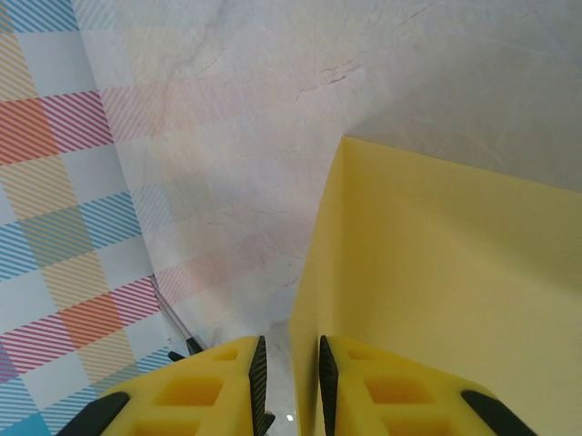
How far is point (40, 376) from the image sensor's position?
62.0 centimetres

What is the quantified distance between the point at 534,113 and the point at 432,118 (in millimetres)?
27

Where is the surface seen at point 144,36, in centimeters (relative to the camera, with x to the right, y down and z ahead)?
(-11.5, -14.8, 28.6)

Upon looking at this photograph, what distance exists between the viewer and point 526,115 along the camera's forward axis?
3.33 inches

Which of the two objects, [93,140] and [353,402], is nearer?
[353,402]

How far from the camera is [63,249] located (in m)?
0.598

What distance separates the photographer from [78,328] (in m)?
0.640

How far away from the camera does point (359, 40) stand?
11.7cm

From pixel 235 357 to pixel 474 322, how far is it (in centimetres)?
8.0

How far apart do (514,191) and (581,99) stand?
0.083 feet

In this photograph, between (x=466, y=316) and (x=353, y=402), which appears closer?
(x=353, y=402)

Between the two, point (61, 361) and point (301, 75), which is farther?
point (61, 361)

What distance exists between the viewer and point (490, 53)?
87 millimetres

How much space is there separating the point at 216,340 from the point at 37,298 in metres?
0.381

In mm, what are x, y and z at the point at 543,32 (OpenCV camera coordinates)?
(56, -41, 77)

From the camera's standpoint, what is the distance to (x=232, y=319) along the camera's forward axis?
13.24 inches

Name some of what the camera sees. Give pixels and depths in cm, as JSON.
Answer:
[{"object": "checked wall", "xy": [55, 136], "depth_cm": 55.5}]

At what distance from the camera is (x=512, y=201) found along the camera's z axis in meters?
0.094
